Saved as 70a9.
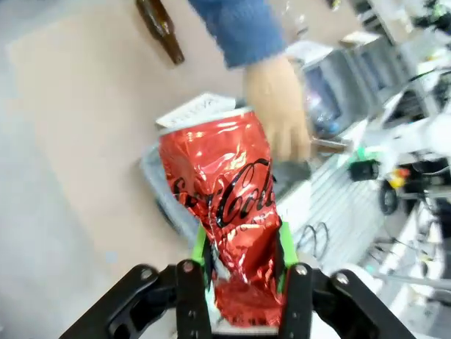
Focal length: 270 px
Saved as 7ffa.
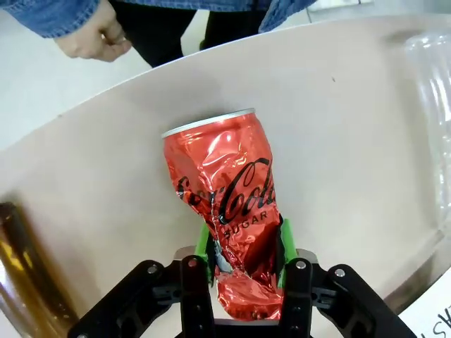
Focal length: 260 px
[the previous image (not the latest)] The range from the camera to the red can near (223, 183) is 0.119 metres.
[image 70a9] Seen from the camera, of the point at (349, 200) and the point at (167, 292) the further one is the point at (349, 200).
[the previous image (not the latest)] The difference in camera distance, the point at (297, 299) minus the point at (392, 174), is -0.935 metres.
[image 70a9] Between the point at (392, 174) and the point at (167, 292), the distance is 1.197 metres.
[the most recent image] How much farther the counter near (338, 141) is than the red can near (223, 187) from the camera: 0.059 metres.
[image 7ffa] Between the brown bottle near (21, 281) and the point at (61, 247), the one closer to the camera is the brown bottle near (21, 281).
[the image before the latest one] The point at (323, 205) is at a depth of 0.873 metres.
